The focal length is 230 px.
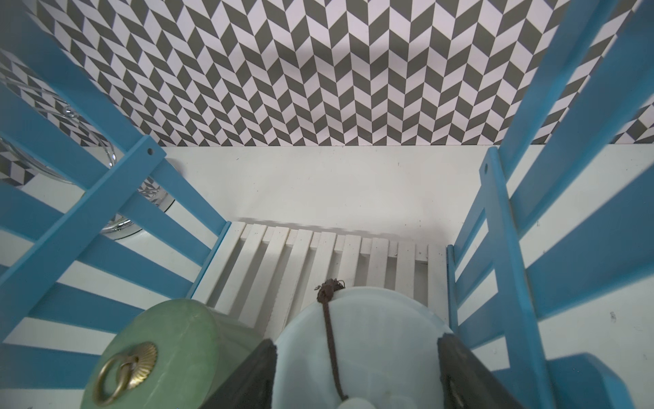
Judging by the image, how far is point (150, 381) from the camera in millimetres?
135

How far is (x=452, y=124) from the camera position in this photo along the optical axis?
0.34m

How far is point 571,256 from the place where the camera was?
3.36 inches

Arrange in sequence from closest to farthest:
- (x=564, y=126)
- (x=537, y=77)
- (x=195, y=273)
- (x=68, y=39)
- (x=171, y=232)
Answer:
(x=564, y=126) → (x=537, y=77) → (x=171, y=232) → (x=195, y=273) → (x=68, y=39)

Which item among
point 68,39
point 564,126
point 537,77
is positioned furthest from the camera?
point 68,39

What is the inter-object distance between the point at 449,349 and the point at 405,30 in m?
0.30

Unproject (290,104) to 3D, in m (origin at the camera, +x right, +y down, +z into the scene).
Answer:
(-0.078, -0.157, 0.351)

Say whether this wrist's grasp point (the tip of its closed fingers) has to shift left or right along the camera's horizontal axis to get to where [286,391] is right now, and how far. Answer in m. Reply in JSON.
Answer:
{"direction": "left", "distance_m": 0.031}

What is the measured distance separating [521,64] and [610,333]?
28.0cm

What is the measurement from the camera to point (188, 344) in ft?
0.48

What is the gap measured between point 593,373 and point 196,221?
1.268 feet

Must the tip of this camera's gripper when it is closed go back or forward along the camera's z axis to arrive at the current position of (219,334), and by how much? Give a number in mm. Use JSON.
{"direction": "forward", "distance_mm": 58}

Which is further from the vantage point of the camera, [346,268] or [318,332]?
[346,268]

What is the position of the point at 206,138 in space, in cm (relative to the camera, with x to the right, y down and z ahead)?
(-24.5, -12.7, 41.5)

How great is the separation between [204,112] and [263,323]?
330mm

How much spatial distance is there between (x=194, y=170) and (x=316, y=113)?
228 millimetres

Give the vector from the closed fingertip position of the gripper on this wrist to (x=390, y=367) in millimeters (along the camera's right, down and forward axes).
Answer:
(17, 15, 10)

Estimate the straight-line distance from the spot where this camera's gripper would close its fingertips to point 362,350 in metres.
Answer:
0.02

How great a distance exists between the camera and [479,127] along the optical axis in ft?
1.11

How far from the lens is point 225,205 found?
0.34m

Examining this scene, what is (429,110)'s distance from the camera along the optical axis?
32.9 cm

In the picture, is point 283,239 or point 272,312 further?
point 283,239

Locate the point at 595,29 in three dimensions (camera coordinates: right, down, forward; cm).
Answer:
(9.5, -6.5, 8.6)

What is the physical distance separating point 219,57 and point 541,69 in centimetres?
35.3

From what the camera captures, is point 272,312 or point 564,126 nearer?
point 564,126

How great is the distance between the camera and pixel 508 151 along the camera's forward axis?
5.48 inches

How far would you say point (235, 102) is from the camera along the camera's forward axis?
0.36 m
